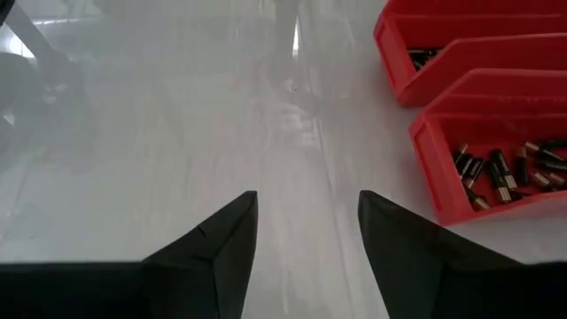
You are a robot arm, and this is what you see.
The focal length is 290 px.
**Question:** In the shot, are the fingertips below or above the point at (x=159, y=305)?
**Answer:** above

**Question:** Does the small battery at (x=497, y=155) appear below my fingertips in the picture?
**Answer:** no

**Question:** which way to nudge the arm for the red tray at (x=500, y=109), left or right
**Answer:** right

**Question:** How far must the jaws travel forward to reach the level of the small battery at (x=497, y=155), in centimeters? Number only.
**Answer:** 17.2

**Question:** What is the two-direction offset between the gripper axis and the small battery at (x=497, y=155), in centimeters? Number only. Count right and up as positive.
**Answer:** 20.4, -4.2

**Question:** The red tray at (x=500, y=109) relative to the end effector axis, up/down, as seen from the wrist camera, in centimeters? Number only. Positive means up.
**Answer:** 0.8

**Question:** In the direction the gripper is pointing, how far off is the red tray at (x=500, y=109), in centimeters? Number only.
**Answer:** 15.2

